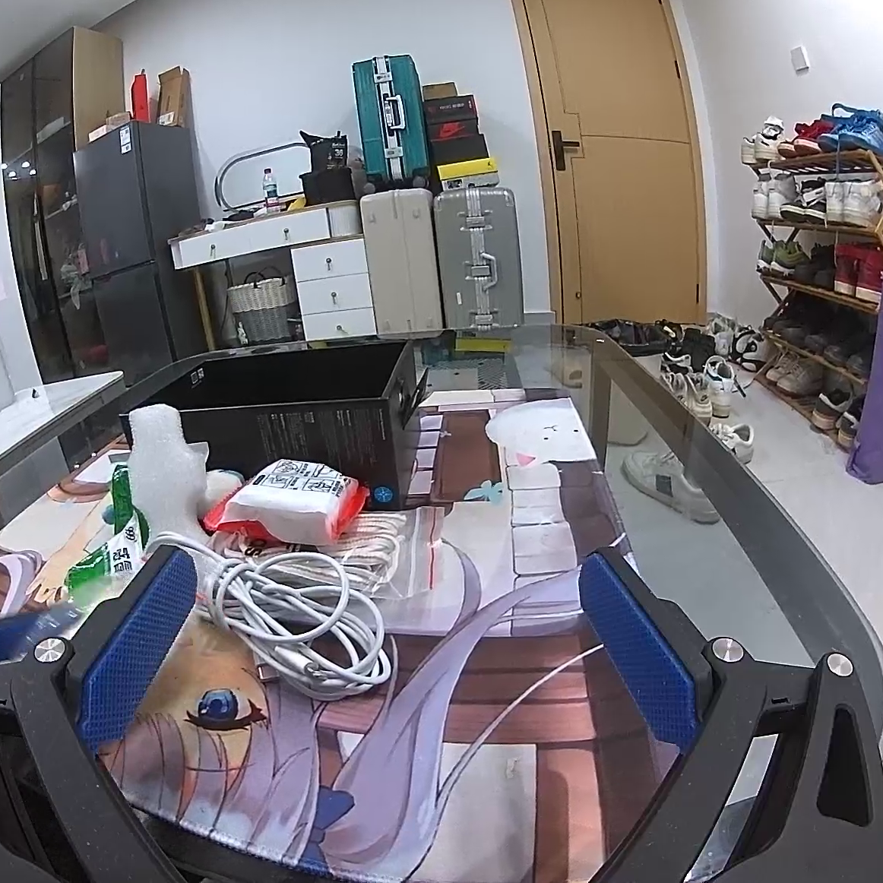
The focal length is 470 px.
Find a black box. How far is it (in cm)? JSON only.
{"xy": [457, 150], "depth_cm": 176.4}
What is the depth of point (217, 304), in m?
2.397
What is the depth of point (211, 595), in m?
0.168
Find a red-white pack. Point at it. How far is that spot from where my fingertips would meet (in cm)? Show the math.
Where the fingertips would meet: at (392, 550), depth ~ 12.9 cm
Red-white pack: at (309, 504), depth ~ 19.7 cm
Ahead = object depth - fingertip depth = 19.7 - 12.9 = 6.8 cm
Right of the fingertips ~ -3.5 cm
Down from the fingertips ~ -0.1 cm
Distance = sqrt(ahead**2 + right**2 + down**2) = sqrt(6.8**2 + (-3.5)**2 + (-0.1)**2) = 7.6 cm
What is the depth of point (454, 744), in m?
0.129
